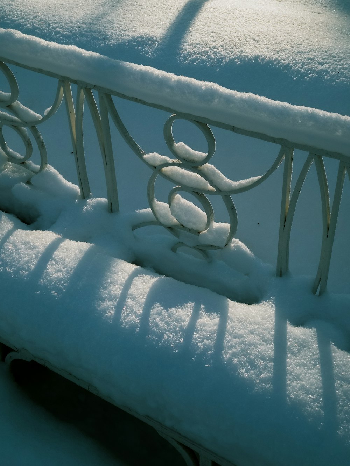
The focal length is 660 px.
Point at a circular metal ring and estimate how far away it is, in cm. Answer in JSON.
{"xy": [176, 148], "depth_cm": 145.5}
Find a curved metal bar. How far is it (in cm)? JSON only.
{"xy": [324, 215], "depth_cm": 144.8}
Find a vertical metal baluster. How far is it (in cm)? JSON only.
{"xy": [331, 230], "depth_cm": 144.0}
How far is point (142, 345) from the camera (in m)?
1.442
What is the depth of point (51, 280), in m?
1.556
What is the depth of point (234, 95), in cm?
129.3
